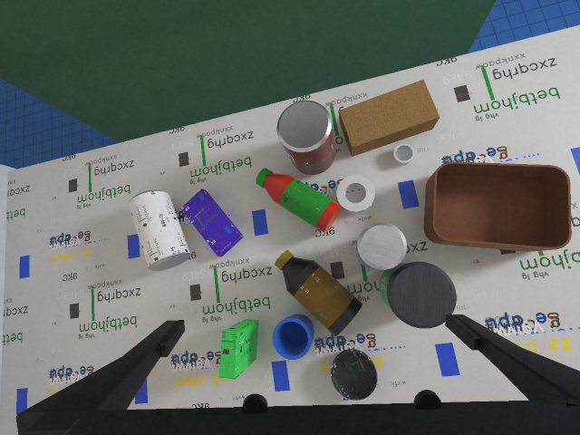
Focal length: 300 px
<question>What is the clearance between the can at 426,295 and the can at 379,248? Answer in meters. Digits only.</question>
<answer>0.005</answer>
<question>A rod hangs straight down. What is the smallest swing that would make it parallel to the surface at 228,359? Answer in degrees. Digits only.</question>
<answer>90</answer>
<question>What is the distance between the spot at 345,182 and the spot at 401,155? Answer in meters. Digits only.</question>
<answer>0.099</answer>
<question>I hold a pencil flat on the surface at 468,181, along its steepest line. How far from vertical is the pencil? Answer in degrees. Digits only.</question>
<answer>90</answer>
